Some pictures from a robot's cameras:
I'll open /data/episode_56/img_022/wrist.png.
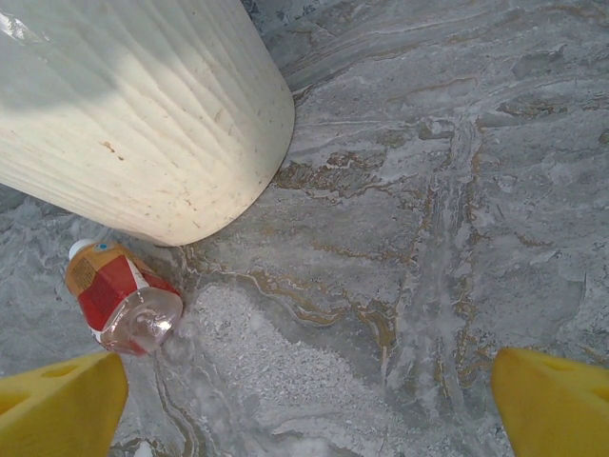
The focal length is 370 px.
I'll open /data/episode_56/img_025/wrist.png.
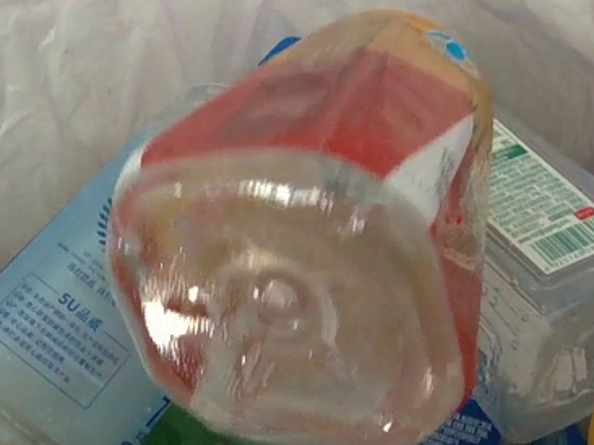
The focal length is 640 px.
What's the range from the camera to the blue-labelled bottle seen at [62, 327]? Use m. approx. 0.158 meters
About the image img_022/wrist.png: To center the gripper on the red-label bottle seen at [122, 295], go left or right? left
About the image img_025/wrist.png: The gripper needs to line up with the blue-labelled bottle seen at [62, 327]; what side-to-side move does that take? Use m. left 0.054 meters
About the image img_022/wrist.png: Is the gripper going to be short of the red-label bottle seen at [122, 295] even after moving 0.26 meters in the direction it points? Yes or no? no
